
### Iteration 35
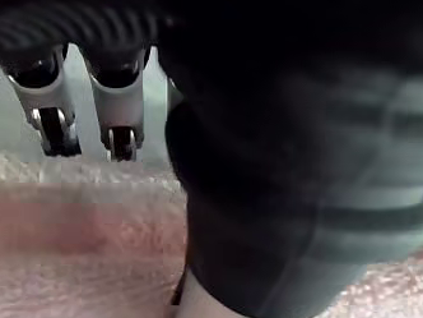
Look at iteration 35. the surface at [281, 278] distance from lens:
7.0 centimeters
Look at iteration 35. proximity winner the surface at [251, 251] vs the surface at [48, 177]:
the surface at [251, 251]

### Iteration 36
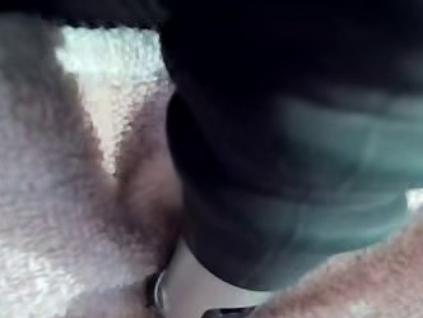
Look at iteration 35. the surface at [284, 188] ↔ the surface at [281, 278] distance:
1.9 centimeters
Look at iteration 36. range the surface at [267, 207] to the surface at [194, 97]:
2.2 centimeters

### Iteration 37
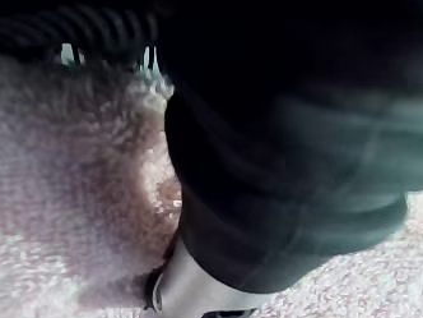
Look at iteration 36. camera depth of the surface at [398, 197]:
6.7 centimeters
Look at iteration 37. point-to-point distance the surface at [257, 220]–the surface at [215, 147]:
1.4 centimeters
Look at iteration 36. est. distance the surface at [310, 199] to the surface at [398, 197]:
1.6 centimeters
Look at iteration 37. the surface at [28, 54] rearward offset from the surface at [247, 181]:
3.7 centimeters
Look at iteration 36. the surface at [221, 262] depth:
7.0 centimeters
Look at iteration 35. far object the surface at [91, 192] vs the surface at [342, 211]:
the surface at [91, 192]
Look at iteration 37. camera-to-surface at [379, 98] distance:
5.2 centimeters
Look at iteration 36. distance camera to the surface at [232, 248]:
7.0 centimeters
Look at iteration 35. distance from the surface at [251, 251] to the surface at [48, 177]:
7.2 centimeters
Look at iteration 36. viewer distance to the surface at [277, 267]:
7.1 centimeters
